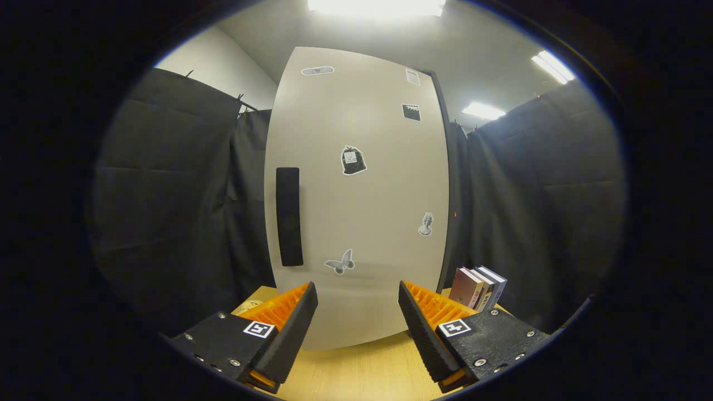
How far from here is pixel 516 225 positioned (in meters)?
0.826

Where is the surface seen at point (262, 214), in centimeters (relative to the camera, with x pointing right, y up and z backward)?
(-52.5, -4.2, -86.6)

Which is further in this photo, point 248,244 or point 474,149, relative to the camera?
point 474,149

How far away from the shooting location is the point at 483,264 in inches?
39.84

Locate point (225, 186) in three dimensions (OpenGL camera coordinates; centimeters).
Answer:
(-76.0, 13.4, -81.0)

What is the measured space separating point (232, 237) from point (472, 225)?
5.192 feet

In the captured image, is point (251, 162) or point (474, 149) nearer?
point (251, 162)

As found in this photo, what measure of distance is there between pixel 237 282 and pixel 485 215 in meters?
1.685

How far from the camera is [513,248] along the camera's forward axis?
808mm

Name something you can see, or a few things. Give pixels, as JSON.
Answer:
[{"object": "tall pale cabinet", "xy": [362, 189]}, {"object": "long black vertical handle", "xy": [289, 215]}, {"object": "light wooden table", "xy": [357, 373]}]

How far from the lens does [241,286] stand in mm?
798

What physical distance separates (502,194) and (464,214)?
1.179 feet

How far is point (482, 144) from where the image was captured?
45.19 inches

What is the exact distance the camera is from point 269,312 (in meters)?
0.092

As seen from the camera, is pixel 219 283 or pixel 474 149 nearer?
pixel 219 283

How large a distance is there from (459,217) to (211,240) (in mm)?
1601

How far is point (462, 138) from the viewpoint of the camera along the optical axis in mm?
1354

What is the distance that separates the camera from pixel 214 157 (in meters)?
0.717
